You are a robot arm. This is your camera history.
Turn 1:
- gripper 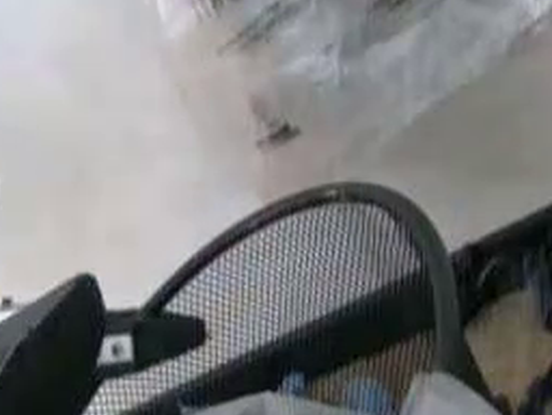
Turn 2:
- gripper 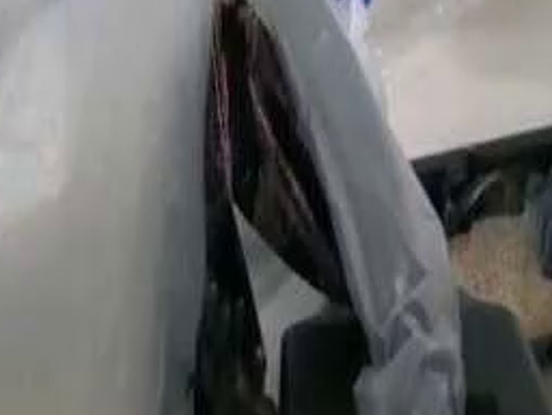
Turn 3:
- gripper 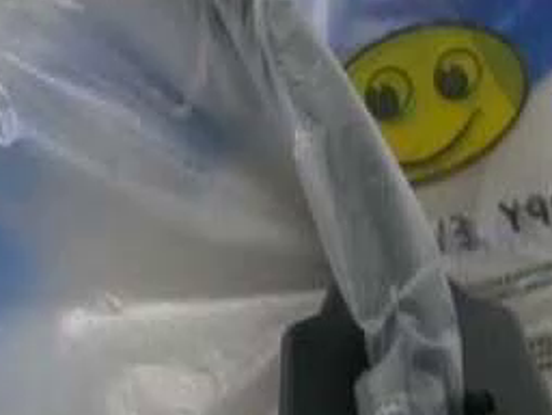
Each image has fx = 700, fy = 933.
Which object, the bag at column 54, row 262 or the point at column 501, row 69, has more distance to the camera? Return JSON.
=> {"answer": "point at column 501, row 69"}
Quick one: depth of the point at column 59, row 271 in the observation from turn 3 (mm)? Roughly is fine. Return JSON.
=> {"answer_mm": 171}
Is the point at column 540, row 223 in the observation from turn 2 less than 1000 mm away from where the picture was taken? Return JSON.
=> {"answer": true}
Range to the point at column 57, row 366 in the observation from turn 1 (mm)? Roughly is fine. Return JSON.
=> {"answer_mm": 105}
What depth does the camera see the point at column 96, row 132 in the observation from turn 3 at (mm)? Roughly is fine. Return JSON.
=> {"answer_mm": 160}
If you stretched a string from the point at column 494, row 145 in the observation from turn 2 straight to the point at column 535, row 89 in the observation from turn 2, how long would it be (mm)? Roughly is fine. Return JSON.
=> {"answer_mm": 39}
